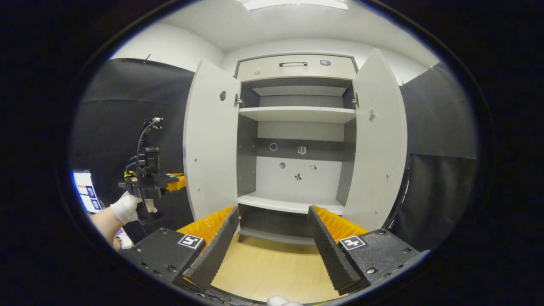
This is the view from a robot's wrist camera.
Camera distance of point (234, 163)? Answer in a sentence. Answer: Point (234, 163) lies at roughly 552 mm from the camera.
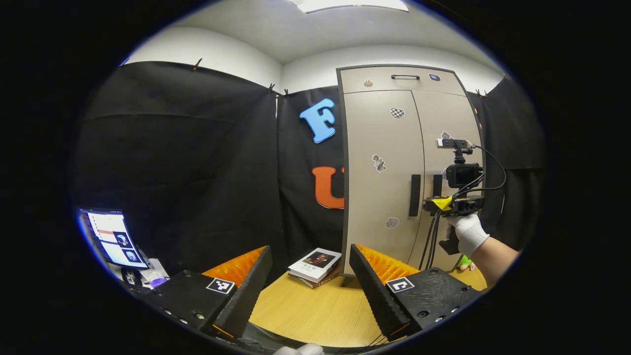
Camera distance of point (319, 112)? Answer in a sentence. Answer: Point (319, 112) lies at roughly 1061 mm from the camera.
